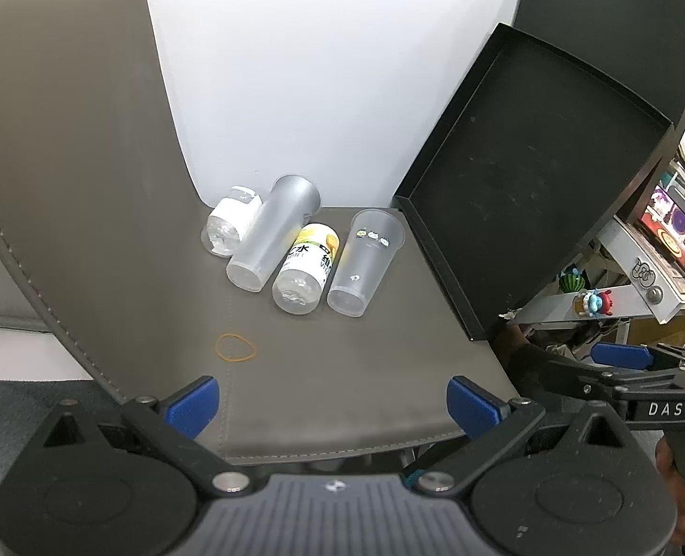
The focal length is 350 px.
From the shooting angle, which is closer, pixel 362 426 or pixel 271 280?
pixel 362 426

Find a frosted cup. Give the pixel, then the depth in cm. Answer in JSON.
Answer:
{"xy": [274, 238], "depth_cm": 46.9}

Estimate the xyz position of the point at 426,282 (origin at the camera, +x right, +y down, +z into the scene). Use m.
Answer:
(0.135, 0.006, 0.561)

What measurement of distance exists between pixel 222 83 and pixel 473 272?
0.483m

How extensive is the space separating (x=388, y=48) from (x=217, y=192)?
0.376 meters

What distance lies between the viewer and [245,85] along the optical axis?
1.523ft

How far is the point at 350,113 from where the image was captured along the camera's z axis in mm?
545

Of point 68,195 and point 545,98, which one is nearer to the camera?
point 68,195

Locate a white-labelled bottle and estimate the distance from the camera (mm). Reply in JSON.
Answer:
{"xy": [232, 221], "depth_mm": 463}

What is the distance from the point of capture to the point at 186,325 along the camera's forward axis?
1.210ft

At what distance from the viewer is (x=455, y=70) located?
1.689 ft

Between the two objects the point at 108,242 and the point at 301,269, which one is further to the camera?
the point at 301,269

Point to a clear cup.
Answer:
(366, 261)

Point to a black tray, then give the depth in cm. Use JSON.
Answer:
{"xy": [541, 188], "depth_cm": 42.9}

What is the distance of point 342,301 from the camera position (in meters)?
0.456

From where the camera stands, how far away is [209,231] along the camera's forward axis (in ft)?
1.509

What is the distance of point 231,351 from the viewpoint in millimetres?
388

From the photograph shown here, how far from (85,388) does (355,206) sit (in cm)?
56.3

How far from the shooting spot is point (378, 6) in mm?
413

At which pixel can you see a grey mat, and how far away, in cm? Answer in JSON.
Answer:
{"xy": [362, 358], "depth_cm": 42.6}

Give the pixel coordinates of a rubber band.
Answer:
[235, 347]

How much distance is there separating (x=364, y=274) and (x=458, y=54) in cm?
41.3

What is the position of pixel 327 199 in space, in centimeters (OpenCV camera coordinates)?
(-2.9, -14.8, 66.2)
